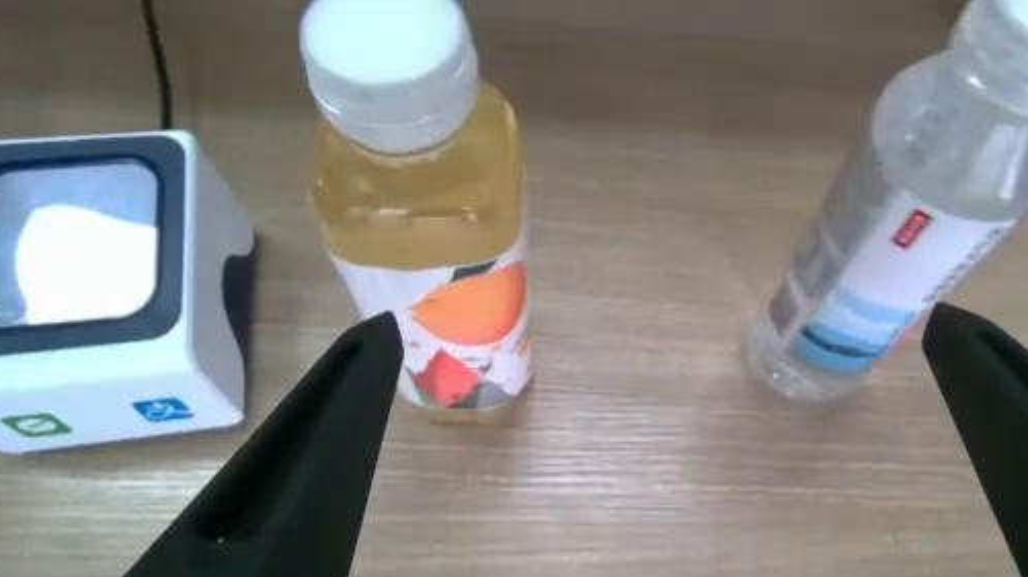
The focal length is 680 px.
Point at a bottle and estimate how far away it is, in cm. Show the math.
Location: (415, 200)
Opposite edges: (317, 214), (524, 202)
Span in pixels = √((524 - 317)² + (214 - 202)²) = 207 px
Real span ≈ 5.9 cm
Depth = focal length · real span / span in pixels = 680 · 5.9 / 207 = 19.4 cm
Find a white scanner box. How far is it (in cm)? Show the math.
Location: (105, 243)
Opposite edges: (103, 136), (103, 442)
Span in pixels = 442 - 136 = 306 px
Real span ≈ 13.2 cm
Depth = focal length · real span / span in pixels = 680 · 13.2 / 306 = 29.3 cm
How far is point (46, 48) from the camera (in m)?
0.374
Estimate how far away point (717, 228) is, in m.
0.384
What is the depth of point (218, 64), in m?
0.387
